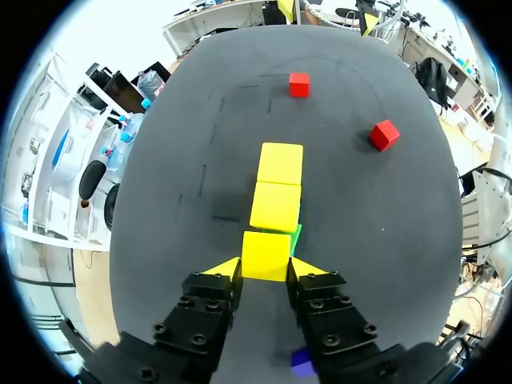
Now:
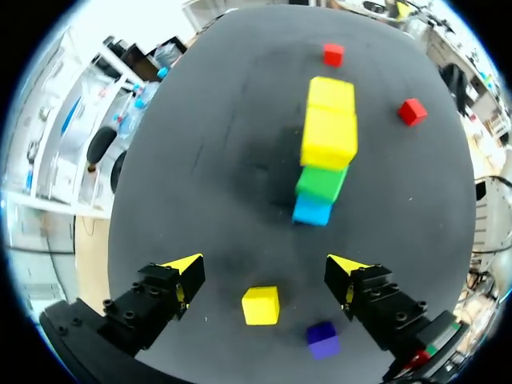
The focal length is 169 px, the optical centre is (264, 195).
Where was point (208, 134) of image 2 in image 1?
[185, 185]
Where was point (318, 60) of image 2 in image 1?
[285, 92]
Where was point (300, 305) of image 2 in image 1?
[280, 330]
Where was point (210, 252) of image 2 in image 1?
hidden
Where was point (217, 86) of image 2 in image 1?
[189, 131]
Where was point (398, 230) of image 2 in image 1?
[368, 259]
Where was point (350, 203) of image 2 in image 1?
[316, 243]
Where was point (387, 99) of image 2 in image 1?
[357, 124]
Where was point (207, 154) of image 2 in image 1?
[186, 205]
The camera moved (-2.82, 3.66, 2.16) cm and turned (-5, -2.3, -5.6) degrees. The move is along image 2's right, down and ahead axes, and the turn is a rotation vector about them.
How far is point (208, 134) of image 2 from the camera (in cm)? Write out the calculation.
In image 1: (185, 185)
Lens distortion: too large to triangulate
Depth ≈ 20.7 cm
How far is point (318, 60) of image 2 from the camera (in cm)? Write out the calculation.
In image 1: (285, 92)
Lens distortion: too large to triangulate
Depth ≈ 20.5 cm
